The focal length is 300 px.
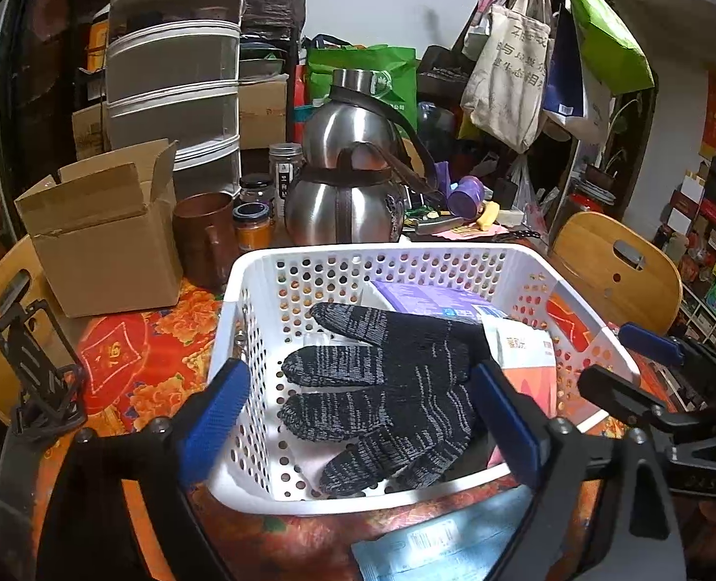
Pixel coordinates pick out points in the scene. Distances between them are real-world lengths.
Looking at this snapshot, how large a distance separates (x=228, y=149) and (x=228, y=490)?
1.572 ft

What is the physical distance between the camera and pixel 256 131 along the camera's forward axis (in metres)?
0.75

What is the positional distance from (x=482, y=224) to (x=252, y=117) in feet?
2.21

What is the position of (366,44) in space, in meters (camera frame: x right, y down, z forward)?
(0.035, -1.030, 0.957)

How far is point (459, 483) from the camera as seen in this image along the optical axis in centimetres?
11.4

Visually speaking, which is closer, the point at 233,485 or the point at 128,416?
the point at 233,485

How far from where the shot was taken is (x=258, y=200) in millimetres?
449

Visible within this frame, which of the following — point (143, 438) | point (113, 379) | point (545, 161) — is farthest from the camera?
point (545, 161)

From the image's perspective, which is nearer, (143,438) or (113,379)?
(143,438)

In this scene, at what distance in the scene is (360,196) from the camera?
1.132ft

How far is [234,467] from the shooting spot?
12.5cm

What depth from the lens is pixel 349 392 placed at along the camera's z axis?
6.93 inches

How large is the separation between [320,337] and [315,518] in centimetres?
18.2

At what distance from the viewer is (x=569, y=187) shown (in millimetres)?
1733

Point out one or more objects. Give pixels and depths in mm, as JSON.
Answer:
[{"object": "white basket", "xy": [251, 282], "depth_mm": 242}, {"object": "black knit glove", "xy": [393, 385], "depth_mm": 182}]

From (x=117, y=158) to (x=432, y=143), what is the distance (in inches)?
39.76

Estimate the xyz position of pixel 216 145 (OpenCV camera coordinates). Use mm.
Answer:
(-223, -225, 395)

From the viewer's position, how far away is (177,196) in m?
0.38
